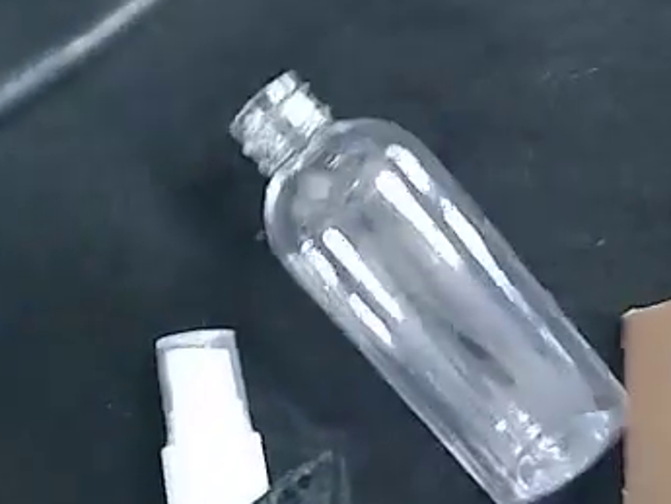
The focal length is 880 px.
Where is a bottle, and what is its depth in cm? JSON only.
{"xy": [378, 232], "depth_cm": 19.9}
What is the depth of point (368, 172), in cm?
19.8
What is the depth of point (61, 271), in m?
0.21
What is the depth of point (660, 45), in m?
0.27
